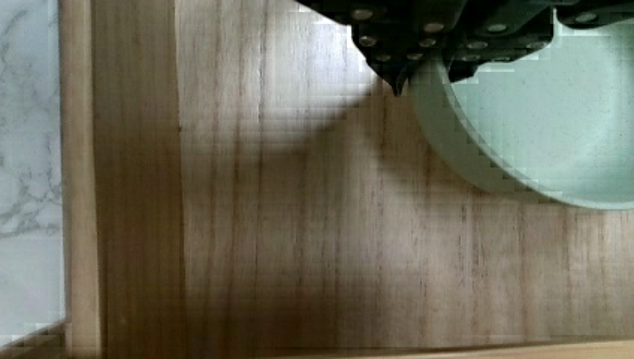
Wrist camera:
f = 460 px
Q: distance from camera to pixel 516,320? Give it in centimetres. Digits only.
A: 20.5
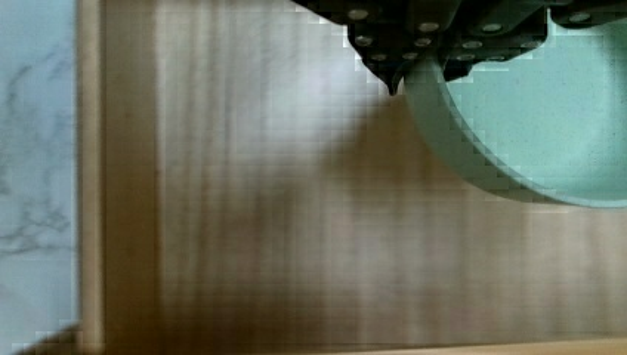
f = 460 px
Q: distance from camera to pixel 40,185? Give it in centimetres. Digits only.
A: 28.0
